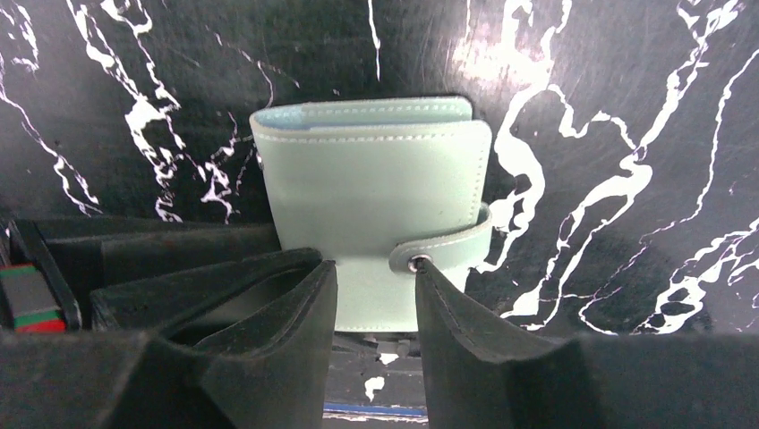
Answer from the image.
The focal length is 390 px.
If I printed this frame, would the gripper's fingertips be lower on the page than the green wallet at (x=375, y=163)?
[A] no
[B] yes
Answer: [B] yes
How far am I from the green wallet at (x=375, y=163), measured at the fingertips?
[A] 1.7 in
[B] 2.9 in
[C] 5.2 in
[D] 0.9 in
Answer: [A] 1.7 in
